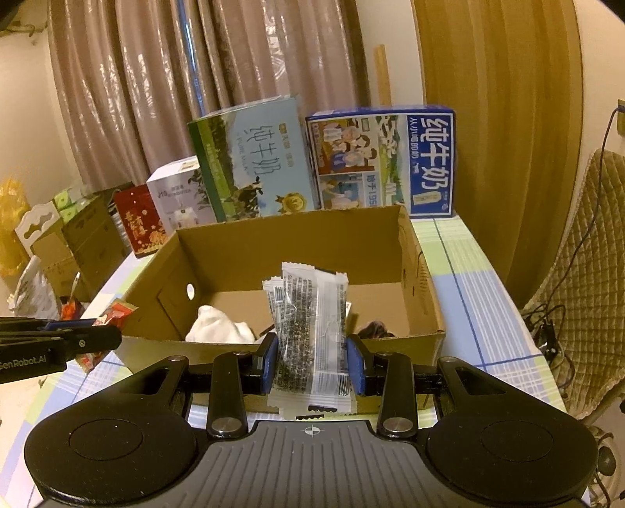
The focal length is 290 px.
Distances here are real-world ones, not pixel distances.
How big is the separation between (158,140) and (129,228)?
3.372ft

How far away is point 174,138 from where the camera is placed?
1339mm

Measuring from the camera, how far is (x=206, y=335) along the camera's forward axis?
13.51 inches

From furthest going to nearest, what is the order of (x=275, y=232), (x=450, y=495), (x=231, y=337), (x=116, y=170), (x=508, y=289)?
(x=116, y=170) > (x=508, y=289) > (x=275, y=232) > (x=231, y=337) > (x=450, y=495)

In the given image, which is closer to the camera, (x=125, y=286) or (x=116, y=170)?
(x=125, y=286)

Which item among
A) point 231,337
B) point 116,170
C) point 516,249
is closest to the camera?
point 231,337

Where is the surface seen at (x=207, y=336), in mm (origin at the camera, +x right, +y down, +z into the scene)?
(-128, 80, 342)

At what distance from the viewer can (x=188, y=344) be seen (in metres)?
0.22

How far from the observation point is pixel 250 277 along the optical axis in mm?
450

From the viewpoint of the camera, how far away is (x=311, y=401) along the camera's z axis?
11.8 centimetres

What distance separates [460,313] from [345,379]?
0.30 meters

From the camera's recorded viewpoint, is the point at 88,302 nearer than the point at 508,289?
No

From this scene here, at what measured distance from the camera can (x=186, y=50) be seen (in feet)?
3.33

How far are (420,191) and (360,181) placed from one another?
121 millimetres

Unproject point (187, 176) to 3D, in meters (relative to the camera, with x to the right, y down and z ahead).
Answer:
(-0.240, -0.183, 0.511)

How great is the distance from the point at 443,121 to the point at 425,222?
20.7 cm

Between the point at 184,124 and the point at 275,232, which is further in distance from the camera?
the point at 184,124

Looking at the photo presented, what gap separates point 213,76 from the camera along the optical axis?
1122 mm

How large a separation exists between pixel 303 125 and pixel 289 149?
5.0 cm

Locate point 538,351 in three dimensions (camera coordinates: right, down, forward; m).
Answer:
(0.290, 0.101, 0.279)

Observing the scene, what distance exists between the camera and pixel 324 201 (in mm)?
581

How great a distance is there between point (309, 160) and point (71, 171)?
1.93 metres

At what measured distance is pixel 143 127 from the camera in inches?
49.26
